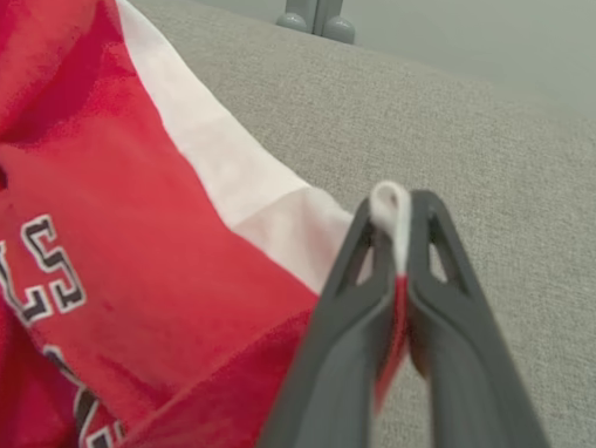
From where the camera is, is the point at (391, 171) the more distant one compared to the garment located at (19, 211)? yes
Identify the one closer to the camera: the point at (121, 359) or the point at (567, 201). the point at (121, 359)
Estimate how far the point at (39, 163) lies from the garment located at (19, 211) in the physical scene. 18 millimetres
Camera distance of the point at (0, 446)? 146 millimetres
